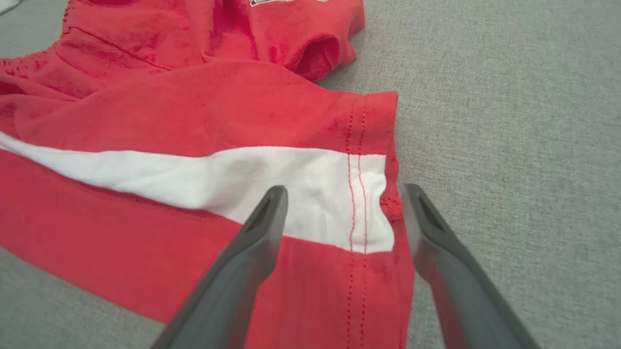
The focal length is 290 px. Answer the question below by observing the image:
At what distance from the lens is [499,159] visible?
0.475 ft

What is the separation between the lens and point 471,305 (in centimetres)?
6.2

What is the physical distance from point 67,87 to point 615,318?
0.310 meters

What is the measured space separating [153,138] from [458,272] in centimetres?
14.8

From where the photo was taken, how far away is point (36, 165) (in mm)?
171

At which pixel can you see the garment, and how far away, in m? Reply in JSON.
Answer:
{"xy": [192, 113], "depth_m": 0.152}

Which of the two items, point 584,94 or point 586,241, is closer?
point 586,241

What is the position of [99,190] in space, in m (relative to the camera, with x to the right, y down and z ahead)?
(-0.110, 0.008, 0.160)

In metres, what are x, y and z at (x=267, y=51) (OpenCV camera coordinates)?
(-0.024, -0.069, 0.166)

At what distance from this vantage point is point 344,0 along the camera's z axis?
0.587ft

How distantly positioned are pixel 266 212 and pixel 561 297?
0.125m

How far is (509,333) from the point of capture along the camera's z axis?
5.5 cm

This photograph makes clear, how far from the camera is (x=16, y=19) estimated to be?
0.326 meters

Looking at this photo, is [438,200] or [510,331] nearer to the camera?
[510,331]

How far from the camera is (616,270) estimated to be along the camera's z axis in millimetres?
112

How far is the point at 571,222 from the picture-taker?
4.87 inches

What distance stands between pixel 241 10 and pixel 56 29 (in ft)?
0.741

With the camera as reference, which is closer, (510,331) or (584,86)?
(510,331)
